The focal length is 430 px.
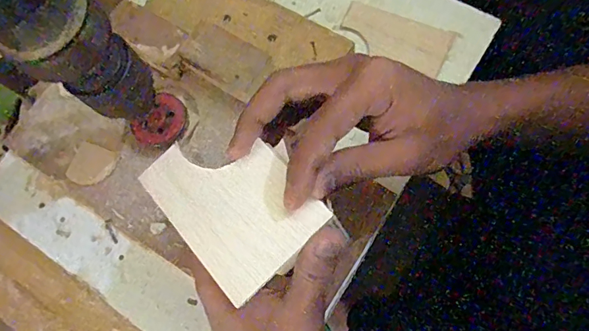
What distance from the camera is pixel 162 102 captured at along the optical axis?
1.289 ft

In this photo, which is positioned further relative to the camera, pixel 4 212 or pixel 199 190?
pixel 4 212

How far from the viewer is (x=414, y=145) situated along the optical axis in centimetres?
23.8

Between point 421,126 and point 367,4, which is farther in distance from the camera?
point 367,4

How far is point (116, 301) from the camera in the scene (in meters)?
0.363

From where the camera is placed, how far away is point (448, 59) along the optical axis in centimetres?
38.0

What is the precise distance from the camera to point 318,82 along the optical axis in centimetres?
24.0

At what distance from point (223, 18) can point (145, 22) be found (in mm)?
71

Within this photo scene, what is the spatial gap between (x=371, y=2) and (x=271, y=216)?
0.856 feet

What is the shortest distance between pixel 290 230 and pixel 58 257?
0.258 m

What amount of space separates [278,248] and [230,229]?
3.0 cm

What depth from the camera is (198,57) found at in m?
0.374

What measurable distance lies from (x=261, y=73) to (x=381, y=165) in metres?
0.170

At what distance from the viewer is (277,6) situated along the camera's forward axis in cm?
39.7

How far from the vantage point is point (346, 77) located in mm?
237

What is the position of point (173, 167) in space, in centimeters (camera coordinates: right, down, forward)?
(-7.2, 0.1, 25.6)

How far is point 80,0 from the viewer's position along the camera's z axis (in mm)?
386

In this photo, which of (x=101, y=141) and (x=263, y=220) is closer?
(x=263, y=220)

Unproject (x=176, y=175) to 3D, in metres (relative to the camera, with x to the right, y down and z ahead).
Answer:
(-0.071, 0.006, 0.255)

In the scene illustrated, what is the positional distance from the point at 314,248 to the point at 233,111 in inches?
7.48

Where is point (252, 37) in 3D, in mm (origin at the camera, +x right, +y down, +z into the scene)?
(-38, -116, 386)
